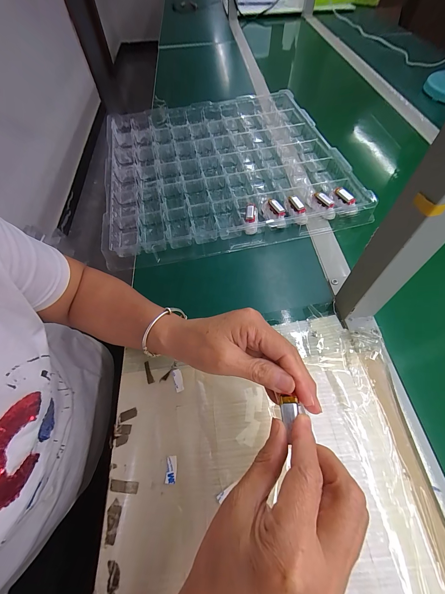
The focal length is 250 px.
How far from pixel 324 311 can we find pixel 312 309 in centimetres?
1.6

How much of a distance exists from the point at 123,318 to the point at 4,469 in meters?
0.163

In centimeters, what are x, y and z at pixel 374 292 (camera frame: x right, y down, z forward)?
(17.8, -0.5, 29.8)

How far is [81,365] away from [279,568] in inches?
15.09

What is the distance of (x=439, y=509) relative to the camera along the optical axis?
0.793 feet

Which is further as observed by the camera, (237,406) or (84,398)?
(84,398)

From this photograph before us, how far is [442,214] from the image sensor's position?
0.202 metres

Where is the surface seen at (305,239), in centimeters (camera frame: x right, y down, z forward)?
(14.2, -9.9, 43.3)

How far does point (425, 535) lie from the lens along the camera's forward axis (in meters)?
0.234

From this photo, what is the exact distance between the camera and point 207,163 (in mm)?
548

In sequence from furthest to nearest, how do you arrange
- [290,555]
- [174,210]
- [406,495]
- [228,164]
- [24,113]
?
[24,113], [228,164], [174,210], [406,495], [290,555]

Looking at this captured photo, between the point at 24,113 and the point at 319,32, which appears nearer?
the point at 319,32

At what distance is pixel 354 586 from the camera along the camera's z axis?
219mm

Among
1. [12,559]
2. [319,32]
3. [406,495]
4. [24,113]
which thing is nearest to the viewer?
[406,495]

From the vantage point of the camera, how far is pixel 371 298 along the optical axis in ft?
1.017

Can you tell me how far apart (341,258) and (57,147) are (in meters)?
1.708

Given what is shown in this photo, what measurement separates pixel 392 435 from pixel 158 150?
659mm

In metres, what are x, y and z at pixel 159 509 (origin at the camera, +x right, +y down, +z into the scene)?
(-0.063, 0.210, 0.251)

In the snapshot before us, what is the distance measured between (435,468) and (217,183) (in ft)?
1.742

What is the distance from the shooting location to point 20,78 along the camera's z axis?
1243 millimetres

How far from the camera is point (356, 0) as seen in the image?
1.277m

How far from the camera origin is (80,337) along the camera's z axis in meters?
0.474

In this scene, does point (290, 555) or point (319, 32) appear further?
point (319, 32)
